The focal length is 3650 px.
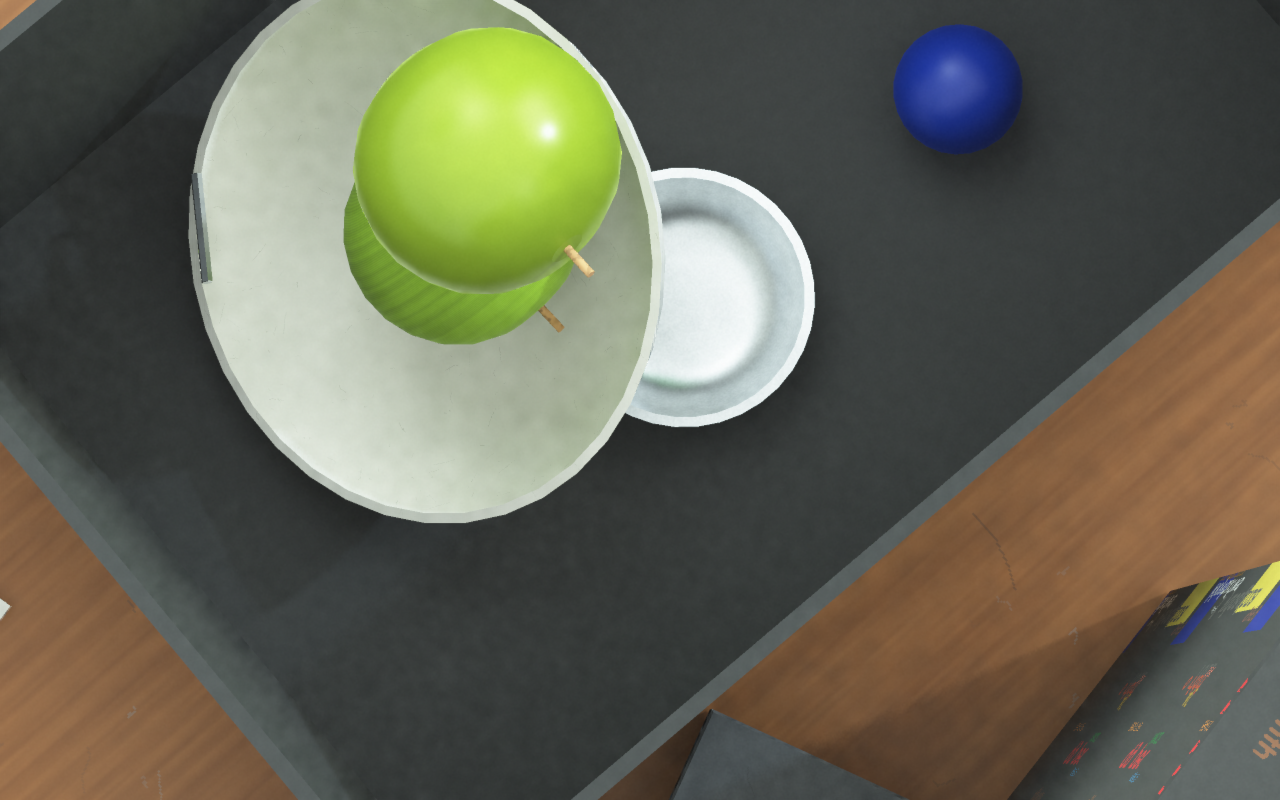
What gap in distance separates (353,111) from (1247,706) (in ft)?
1.314

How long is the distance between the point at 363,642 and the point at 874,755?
0.162 m

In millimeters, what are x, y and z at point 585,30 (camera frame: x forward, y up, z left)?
(1148, 116, 17)

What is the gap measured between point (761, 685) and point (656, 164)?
16.6 centimetres

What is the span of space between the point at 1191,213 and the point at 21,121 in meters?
0.362

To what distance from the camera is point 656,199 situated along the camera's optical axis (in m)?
1.046

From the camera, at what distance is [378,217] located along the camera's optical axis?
0.992 meters

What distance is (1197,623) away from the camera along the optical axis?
1.003 meters

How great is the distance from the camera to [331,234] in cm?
113.7

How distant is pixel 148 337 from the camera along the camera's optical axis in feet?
3.737

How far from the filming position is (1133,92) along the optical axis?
1145 millimetres

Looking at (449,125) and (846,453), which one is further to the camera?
(846,453)

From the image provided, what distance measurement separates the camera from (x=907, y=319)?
3.737 ft

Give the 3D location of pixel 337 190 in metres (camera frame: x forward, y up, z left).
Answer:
(1.134, 0.065, 0.094)

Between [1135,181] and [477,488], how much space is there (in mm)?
229

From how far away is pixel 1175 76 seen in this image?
1.146m

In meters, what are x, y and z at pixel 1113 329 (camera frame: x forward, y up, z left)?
(1.139, 0.022, -0.148)

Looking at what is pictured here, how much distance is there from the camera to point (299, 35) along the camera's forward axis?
1097 mm

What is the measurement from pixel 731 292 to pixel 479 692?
14.7 cm
